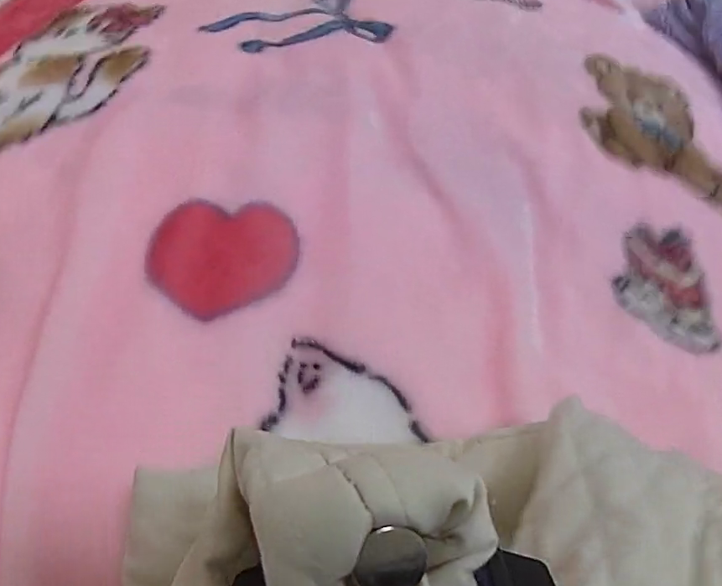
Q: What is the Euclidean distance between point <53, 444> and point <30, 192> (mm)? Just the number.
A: 156
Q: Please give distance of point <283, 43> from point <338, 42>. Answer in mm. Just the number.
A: 43
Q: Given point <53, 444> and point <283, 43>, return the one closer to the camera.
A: point <53, 444>
